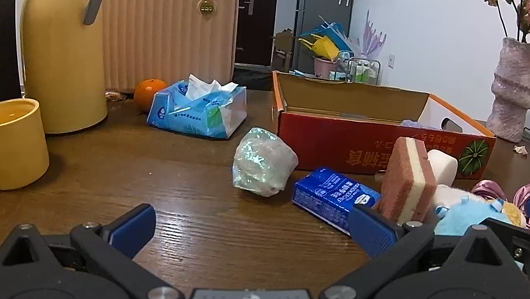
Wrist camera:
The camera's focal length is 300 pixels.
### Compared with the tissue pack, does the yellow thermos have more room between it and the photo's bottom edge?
Yes

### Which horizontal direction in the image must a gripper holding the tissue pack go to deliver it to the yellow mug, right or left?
Left

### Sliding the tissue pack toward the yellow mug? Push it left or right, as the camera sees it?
Left

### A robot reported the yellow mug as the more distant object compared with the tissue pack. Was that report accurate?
No

